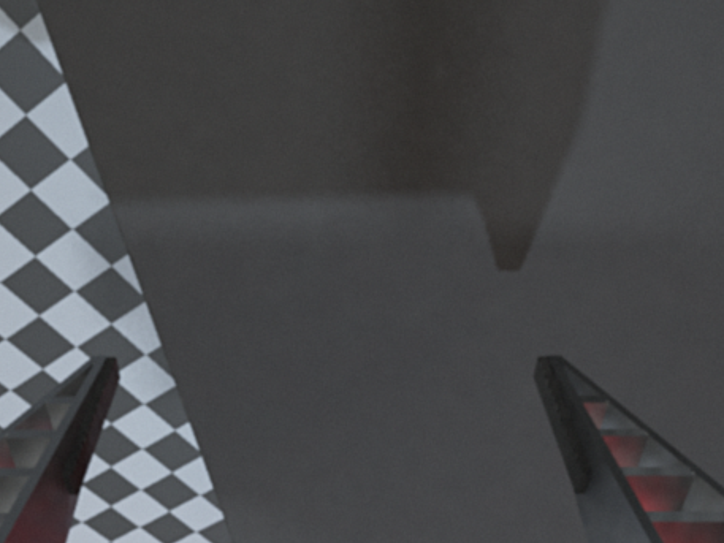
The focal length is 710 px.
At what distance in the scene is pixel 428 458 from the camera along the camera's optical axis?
16.8 centimetres

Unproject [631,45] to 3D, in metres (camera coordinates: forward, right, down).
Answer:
(0.117, 0.044, -0.037)

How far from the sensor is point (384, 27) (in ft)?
0.370

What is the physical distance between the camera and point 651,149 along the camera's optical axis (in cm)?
12.8

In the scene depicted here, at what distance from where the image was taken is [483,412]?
0.527 feet

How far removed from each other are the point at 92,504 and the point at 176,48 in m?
0.187

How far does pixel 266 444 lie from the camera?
0.162m

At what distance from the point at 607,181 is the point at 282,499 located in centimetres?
10.5

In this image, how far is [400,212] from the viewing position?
13.1cm

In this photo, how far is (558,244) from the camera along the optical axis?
0.137m

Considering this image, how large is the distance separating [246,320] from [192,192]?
0.099 feet

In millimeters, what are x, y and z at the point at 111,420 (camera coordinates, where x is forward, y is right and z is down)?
(222, -80, 47)

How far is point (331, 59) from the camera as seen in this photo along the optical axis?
115mm

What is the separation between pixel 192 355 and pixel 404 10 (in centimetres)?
8.0
